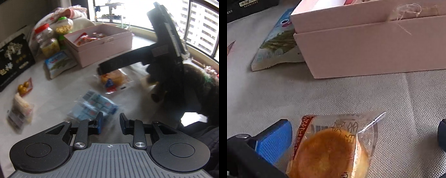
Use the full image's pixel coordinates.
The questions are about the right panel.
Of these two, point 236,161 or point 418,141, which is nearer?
point 236,161

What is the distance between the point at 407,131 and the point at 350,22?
9.0 cm

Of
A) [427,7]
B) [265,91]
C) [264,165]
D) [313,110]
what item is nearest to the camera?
[264,165]

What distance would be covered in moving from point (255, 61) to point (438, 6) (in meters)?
0.222

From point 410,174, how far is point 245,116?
0.548 ft

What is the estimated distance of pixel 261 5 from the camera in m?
0.440

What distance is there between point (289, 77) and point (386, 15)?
0.130 m

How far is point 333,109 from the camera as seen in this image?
0.655 feet

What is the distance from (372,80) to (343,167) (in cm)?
9.2

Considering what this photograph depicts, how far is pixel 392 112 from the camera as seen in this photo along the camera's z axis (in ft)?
0.576

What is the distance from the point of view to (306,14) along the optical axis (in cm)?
18.3

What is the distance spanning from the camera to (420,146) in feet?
0.486

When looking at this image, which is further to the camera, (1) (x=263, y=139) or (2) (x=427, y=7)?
(2) (x=427, y=7)

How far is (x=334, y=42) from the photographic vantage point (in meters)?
0.193

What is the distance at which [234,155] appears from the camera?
8.2 cm

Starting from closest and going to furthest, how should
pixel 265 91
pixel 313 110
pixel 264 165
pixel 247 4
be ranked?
pixel 264 165
pixel 313 110
pixel 265 91
pixel 247 4

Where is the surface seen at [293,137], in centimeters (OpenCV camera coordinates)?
(-3.5, 3.8, 18.8)

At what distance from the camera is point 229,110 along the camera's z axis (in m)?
0.245

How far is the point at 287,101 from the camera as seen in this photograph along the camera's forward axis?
0.745ft

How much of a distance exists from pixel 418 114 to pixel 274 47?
7.47 inches

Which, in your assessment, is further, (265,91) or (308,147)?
(265,91)

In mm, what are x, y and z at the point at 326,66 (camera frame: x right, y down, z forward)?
(-9, -20, 215)

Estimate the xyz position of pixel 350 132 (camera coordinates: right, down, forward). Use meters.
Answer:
(0.009, 0.028, 0.153)
